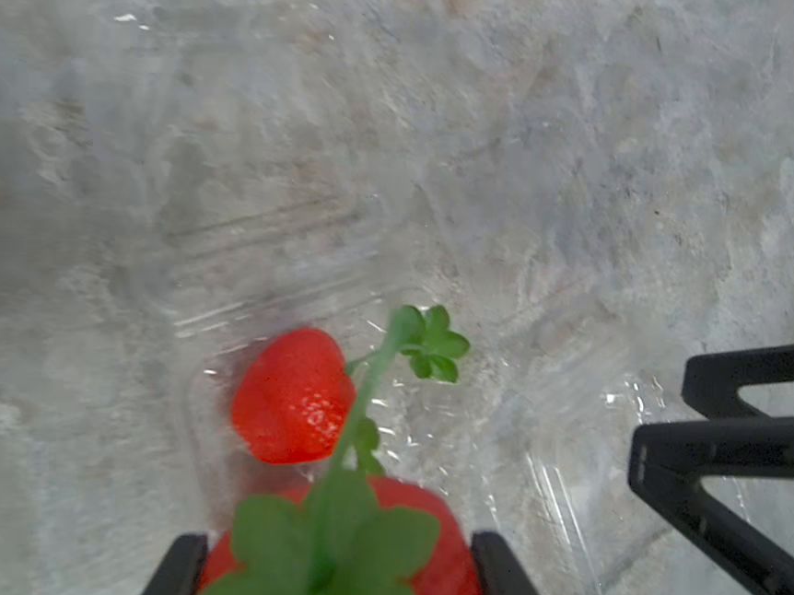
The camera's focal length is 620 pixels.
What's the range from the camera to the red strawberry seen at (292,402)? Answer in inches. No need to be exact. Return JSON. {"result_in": 7}
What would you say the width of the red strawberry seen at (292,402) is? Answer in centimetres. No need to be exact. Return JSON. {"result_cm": 3}
